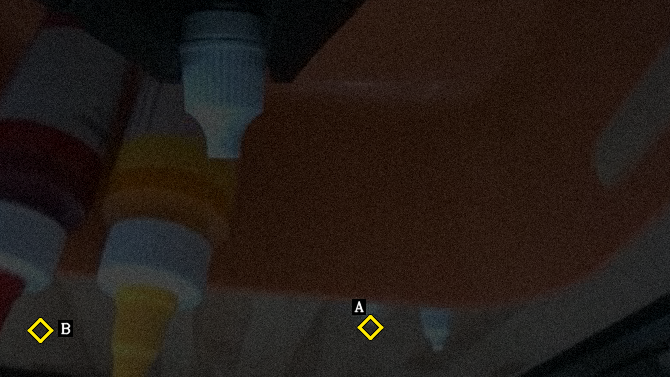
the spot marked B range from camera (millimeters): 481
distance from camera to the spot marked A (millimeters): 426
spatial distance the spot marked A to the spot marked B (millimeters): 291
